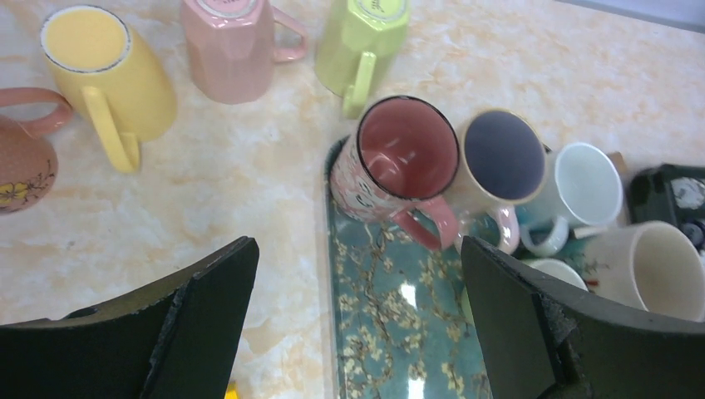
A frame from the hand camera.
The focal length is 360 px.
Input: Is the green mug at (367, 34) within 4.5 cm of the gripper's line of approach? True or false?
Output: True
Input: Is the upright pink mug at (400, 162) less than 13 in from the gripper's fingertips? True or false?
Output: True
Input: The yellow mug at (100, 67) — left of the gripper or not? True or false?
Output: True
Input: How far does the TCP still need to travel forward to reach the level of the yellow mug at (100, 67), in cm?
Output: The yellow mug at (100, 67) is 15.0 cm ahead.
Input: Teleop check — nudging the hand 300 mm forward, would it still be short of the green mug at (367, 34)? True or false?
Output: False
